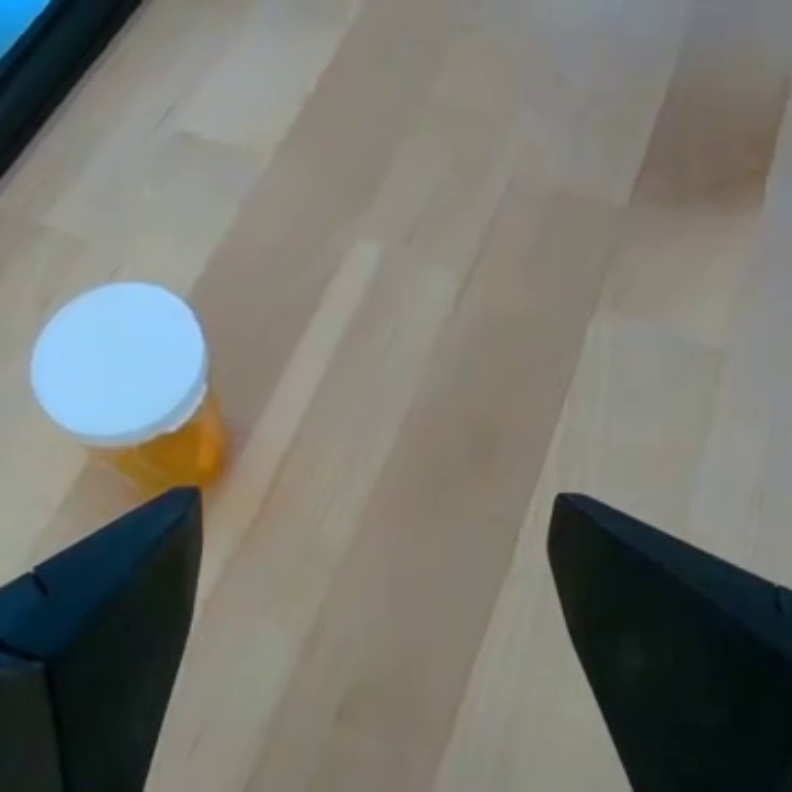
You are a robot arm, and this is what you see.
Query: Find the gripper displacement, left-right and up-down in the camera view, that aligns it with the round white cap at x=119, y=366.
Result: 6.1 cm left and 0.1 cm up in the end effector's frame.
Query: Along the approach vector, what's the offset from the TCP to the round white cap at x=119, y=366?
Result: That'd be 8.0 cm.
